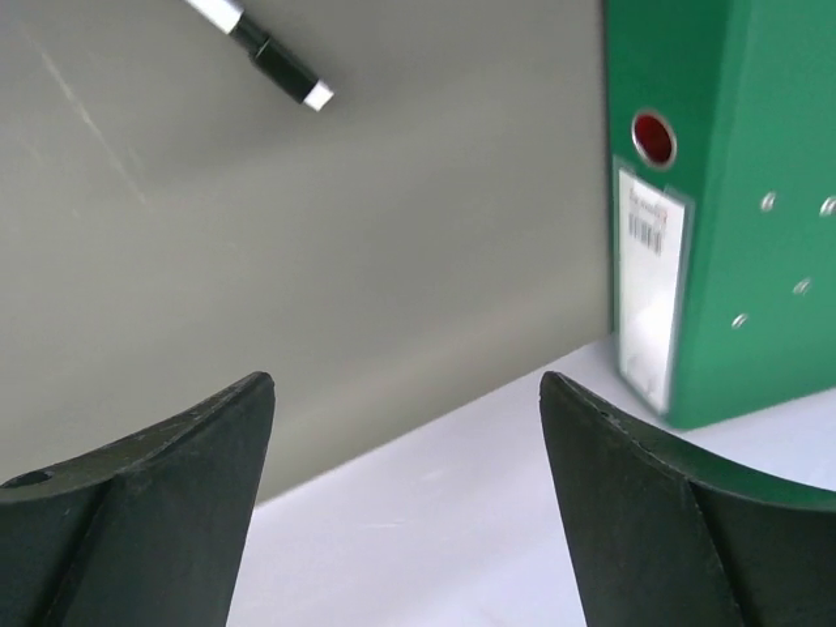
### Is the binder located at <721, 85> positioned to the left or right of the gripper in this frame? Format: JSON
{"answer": "right"}

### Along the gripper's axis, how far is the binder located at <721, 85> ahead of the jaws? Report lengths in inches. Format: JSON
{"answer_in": 4.3}

